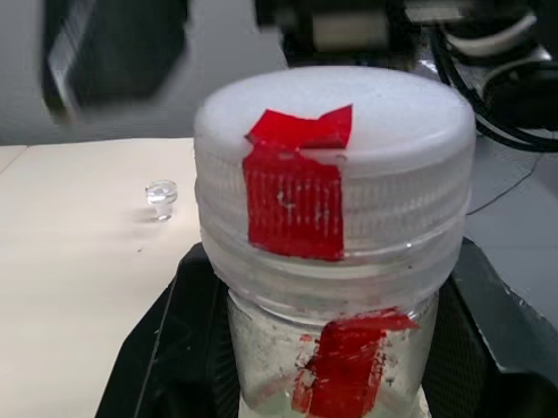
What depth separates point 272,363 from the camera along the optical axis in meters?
0.066

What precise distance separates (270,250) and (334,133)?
17 millimetres

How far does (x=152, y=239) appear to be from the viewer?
0.383 metres

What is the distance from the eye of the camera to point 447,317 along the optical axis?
67 mm

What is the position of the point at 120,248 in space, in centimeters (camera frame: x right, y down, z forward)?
(-13.2, 3.3, 37.4)

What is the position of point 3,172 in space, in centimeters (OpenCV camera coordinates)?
(-31.6, -4.2, 50.9)

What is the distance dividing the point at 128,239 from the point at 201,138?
13.65 inches

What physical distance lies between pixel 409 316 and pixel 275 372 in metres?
0.021

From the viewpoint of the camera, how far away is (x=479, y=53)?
0.717 feet

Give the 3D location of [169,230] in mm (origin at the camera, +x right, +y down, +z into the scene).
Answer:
(-96, 19, 395)

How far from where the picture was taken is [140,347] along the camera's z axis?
0.062 m

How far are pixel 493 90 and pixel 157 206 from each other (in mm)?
292

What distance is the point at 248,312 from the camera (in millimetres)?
64

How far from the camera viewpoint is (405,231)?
0.055 metres

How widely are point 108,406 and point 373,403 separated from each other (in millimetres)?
37

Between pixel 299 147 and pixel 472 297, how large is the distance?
3.3cm

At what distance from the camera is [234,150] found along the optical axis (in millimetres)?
55

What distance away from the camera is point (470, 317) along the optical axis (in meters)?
0.061
